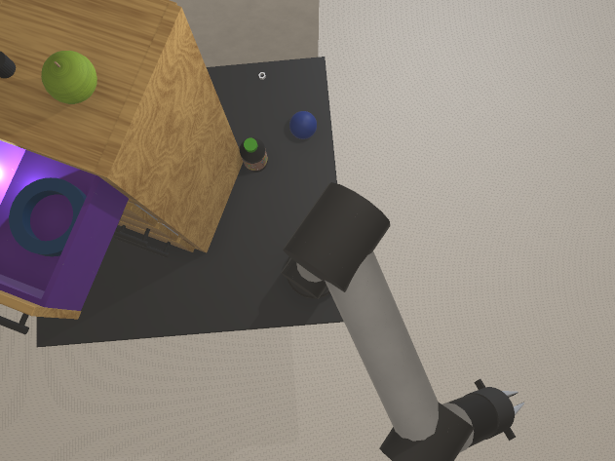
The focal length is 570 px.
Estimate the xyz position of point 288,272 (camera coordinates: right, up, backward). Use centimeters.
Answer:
(-4.1, -8.8, -120.0)

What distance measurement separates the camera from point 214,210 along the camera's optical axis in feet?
4.241

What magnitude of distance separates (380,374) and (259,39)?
136.3 centimetres

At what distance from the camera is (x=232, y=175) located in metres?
1.343

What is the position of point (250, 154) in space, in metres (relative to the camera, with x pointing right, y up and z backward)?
(-0.128, 0.172, -1.295)

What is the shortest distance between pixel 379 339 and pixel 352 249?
139 millimetres

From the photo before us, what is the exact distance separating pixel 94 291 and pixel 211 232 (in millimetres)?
316

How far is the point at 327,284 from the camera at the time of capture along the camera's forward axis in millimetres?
760

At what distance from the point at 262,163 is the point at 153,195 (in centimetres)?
49.7

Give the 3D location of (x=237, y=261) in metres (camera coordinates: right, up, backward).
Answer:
(-0.167, -0.074, -1.356)

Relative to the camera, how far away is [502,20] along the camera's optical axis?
2.269m

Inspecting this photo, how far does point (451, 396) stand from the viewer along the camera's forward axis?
2.017m

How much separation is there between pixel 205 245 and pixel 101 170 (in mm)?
623

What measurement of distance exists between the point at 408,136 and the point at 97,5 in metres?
1.588

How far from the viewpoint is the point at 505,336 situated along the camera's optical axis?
6.731 ft

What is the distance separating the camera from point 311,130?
135.8 centimetres

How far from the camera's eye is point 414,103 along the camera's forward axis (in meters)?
2.212

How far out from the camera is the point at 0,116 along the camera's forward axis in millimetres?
720
